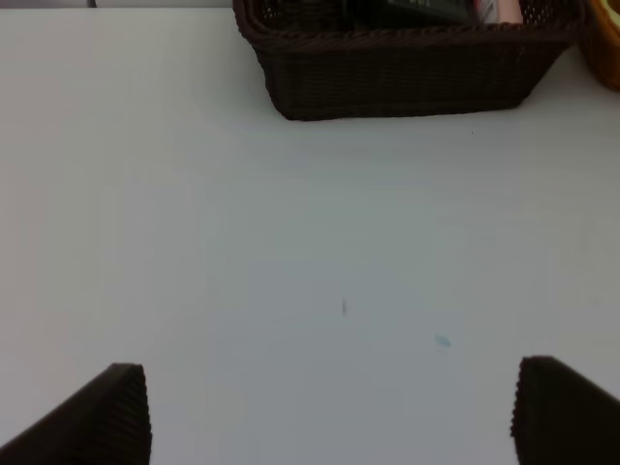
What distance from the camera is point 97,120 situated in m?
0.518

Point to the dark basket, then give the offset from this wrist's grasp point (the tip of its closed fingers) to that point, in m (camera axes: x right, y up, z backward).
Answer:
(407,67), offset (0.073, 0.170, -0.364)

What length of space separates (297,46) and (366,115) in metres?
0.118

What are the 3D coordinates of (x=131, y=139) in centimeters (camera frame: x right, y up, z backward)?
(-15.8, 8.3, -50.7)

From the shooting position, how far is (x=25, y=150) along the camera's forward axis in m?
0.492

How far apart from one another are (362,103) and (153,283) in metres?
0.240

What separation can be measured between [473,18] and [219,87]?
256 millimetres

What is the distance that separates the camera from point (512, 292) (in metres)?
0.444

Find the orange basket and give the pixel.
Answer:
(606, 48)

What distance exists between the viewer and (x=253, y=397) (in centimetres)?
38.4

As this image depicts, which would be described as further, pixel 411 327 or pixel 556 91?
pixel 556 91

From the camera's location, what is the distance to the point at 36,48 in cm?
56.6

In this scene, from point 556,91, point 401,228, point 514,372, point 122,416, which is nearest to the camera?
point 122,416

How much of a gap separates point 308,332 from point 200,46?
0.328 m

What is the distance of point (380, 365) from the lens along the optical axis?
1.321ft

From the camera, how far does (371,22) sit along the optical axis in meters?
0.576

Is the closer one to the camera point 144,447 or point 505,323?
point 144,447

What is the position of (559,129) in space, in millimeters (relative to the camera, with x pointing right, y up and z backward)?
(228, 100, -552)

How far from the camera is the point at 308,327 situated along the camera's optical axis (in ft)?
1.363
